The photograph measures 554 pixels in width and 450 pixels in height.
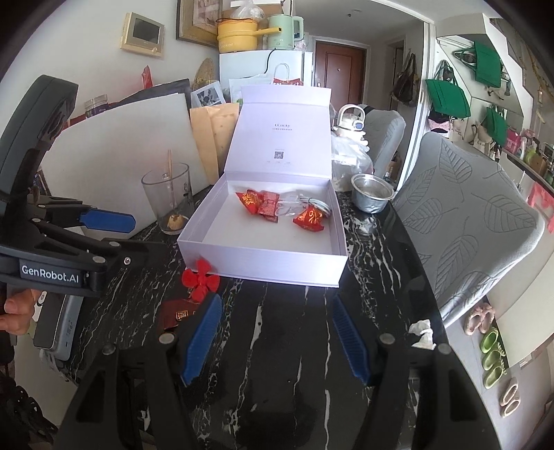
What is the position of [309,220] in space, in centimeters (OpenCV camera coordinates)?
(5.6, -3.3, 35.3)

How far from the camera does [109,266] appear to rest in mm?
82

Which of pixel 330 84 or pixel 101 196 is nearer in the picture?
pixel 101 196

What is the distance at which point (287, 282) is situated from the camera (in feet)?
0.928

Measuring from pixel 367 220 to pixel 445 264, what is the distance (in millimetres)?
208

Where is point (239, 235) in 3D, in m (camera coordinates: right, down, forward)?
(-0.060, -0.007, 0.354)

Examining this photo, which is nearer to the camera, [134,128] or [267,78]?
[134,128]

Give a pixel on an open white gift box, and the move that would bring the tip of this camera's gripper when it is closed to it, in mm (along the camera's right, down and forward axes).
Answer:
[263, 263], offset (-16, -7, 136)

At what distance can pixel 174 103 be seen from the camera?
1.144ft

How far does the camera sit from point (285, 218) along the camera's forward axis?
391mm

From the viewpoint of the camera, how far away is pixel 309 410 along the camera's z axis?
16.0 cm

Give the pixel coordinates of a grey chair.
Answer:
[467, 215]

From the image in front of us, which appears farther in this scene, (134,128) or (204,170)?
(204,170)

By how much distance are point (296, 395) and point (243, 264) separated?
0.562 feet

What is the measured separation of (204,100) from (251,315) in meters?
0.749

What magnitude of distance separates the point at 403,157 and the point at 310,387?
2.266 meters

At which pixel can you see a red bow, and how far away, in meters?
(200,280), 0.253 meters

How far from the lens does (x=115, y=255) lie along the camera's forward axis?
95 millimetres

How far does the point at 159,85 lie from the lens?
0.354 meters

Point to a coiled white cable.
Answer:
[317, 204]

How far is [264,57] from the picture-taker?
0.808m

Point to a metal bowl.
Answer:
[372, 192]

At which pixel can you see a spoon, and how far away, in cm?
[170, 167], 33.6 cm
